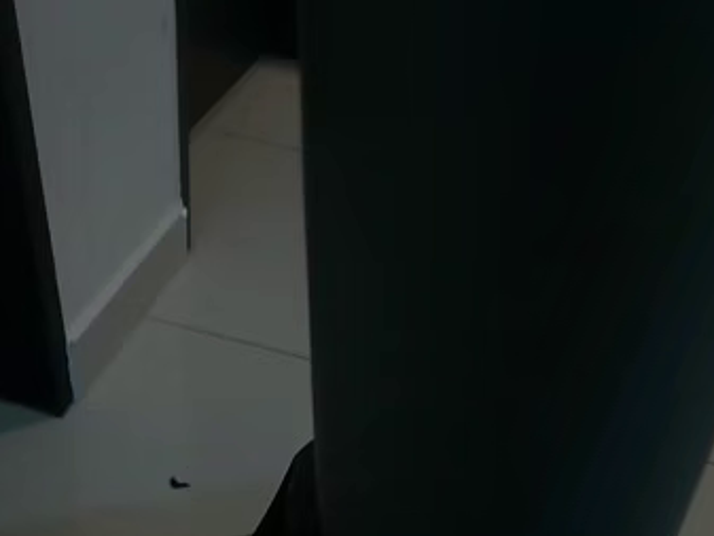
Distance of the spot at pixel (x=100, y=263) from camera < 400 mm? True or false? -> false
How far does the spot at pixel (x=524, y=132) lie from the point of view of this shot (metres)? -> around 0.046 m
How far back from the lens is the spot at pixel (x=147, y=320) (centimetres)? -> around 116.0 cm
